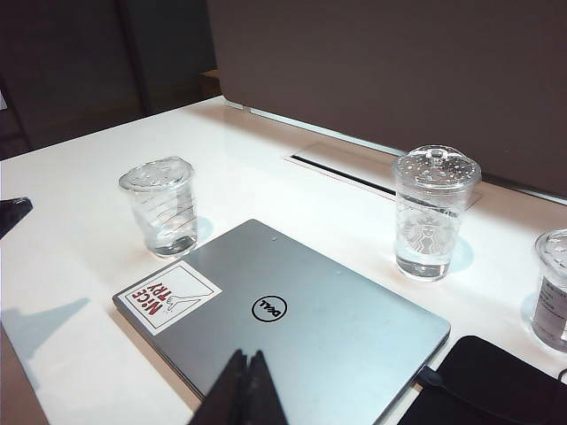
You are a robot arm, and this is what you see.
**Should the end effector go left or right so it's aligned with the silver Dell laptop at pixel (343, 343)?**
right

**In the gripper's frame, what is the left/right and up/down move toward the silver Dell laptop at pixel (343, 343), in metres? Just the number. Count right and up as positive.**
[0.060, -0.246]

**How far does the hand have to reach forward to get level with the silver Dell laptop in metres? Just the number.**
0.218

